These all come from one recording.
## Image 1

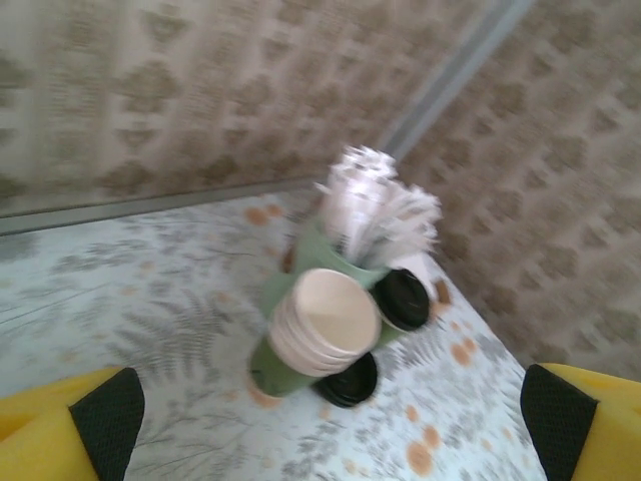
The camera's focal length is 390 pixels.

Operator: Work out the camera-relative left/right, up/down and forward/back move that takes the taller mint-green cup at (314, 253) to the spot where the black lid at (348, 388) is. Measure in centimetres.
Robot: right: 3.9 centimeters, down: 16.7 centimeters, forward: 5.3 centimeters
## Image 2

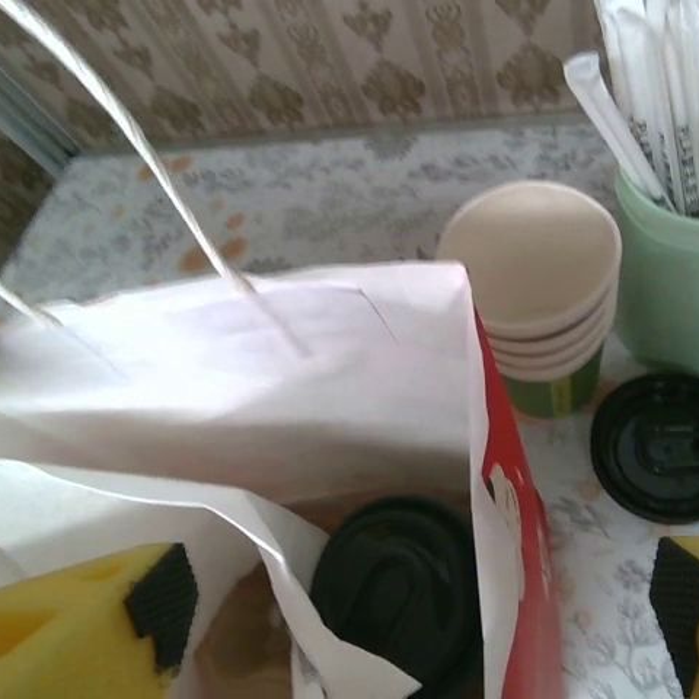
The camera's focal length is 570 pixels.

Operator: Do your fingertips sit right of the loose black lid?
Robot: nope
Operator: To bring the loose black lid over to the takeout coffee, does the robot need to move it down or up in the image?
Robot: down
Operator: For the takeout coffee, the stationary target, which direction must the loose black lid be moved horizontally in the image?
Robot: left
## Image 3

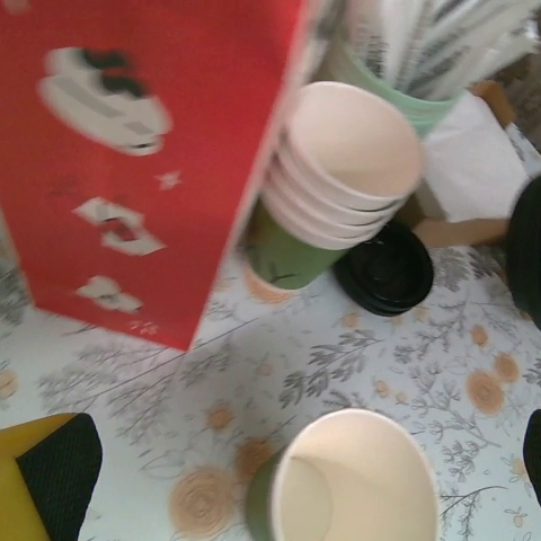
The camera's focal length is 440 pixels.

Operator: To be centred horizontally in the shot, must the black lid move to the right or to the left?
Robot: left
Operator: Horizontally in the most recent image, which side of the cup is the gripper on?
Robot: left
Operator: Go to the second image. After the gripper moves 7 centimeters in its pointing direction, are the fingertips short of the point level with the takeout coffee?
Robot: yep
